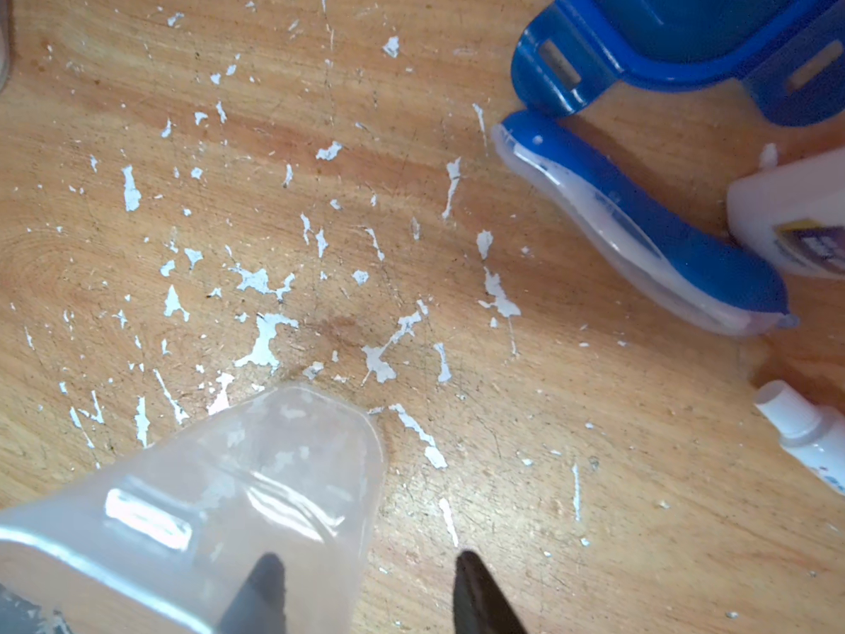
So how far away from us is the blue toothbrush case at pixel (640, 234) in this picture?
15.4 cm
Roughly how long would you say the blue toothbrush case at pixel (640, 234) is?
10.8 cm
